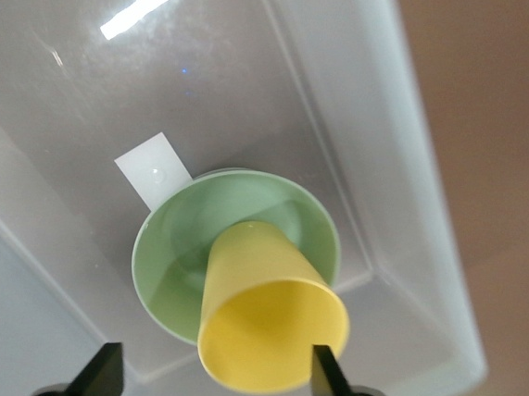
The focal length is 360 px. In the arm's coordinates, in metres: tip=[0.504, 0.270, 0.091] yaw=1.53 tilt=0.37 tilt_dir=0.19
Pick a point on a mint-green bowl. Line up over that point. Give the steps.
Mint-green bowl: pixel (174, 261)
Spot straight below the gripper: (214, 272)
Gap right in the image ≈ -0.028 m
Gap up in the image ≈ -0.007 m, after correcting for the viewing angle (in raw pixels, the point is above the landing spot)
Image right, in the arm's axes = (cos(yaw), sin(yaw)) = (cos(1.53), sin(1.53)) = (0.041, 0.999)
Image up, in the arm's axes = (-sin(yaw), cos(yaw)) = (-0.999, 0.041)
Move = gap right × image right + gap up × image up = -0.028 × (0.041, 0.999) + (-0.007) × (-0.999, 0.041) = (0.006, -0.028) m
Goal = tip + move = (0.504, 0.270) + (0.006, -0.028) = (0.510, 0.242) m
Length of the move = √(0.006² + (-0.028)²) = 0.029 m
Lined up before the move (within 0.02 m)? 0.029 ≥ 0.02, so no
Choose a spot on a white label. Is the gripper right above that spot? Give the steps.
White label: pixel (156, 173)
Spot straight below the gripper: (214, 272)
Gap right in the image ≈ -0.033 m
Gap up in the image ≈ 0.056 m
Image right, in the arm's axes = (cos(yaw), sin(yaw)) = (cos(1.53), sin(1.53)) = (0.041, 0.999)
Image up, in the arm's axes = (-sin(yaw), cos(yaw)) = (-0.999, 0.041)
Move = gap right × image right + gap up × image up = -0.033 × (0.041, 0.999) + 0.056 × (-0.999, 0.041) = (-0.057, -0.031) m
Goal = tip + move = (0.504, 0.270) + (-0.057, -0.031) = (0.447, 0.239) m
Length of the move = √((-0.057)² + (-0.031)²) = 0.065 m
Lined up (within 0.02 m)? 0.065 ≥ 0.02, so no
